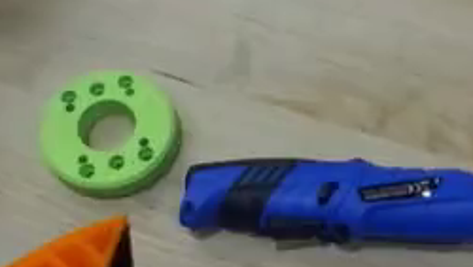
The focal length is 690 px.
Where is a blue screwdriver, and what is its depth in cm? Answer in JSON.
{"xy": [341, 205], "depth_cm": 41.0}
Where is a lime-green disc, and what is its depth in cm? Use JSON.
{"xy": [110, 135], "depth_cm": 47.1}
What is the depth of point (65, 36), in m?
0.51
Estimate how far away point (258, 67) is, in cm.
49.7
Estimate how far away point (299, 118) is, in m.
0.48
